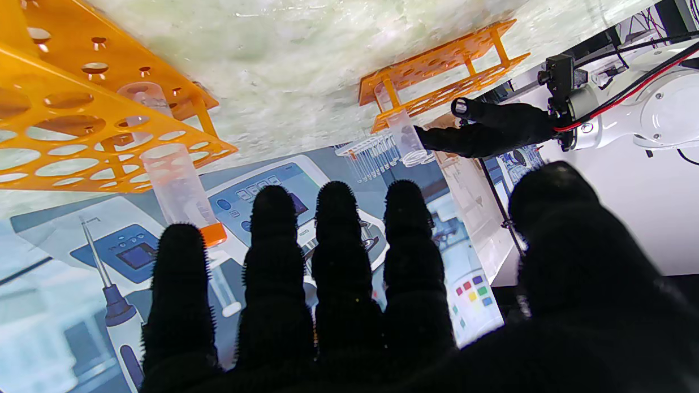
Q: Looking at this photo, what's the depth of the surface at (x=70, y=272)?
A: 46.8 cm
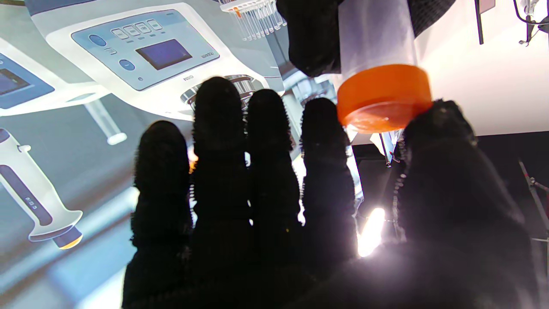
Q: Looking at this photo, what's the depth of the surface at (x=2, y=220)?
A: 37.4 cm
